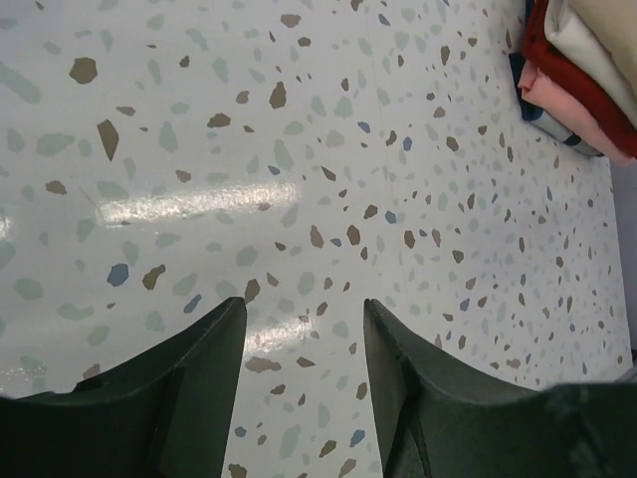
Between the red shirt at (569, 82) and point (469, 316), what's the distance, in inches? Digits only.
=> 12.5
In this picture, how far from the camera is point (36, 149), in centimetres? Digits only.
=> 23.5
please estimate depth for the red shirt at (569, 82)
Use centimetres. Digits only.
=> 47.6
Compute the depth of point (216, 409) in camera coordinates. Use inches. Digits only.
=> 4.1
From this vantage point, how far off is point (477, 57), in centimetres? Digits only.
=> 47.3
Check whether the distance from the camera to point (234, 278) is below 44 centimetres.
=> yes
